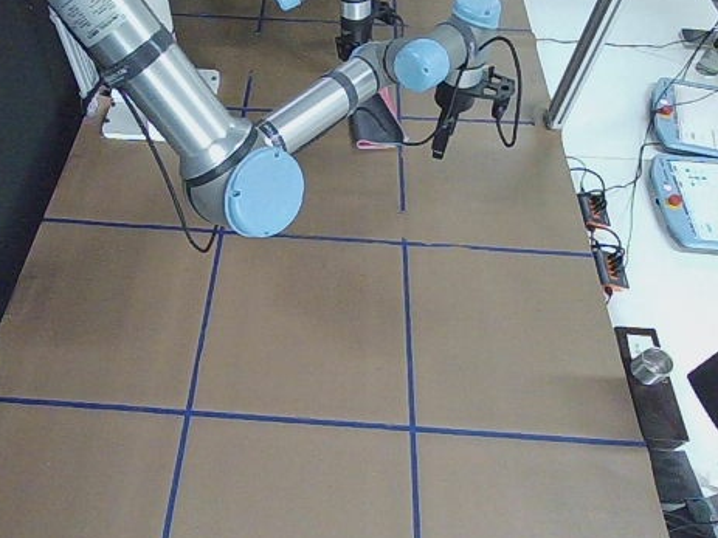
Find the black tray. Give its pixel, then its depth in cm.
(656, 405), 106.9 cm
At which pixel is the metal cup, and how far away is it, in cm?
(647, 368), 107.9 cm
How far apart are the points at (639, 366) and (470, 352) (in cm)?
31.8
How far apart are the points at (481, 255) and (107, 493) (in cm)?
85.4
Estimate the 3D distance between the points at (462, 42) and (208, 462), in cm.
80.6
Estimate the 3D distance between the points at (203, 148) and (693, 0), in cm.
206.6
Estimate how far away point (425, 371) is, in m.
1.067
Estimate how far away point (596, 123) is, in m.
1.609
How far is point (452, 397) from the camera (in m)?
1.040
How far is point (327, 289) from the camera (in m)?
1.172
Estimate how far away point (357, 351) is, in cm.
109.1
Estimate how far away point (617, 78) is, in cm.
171.9
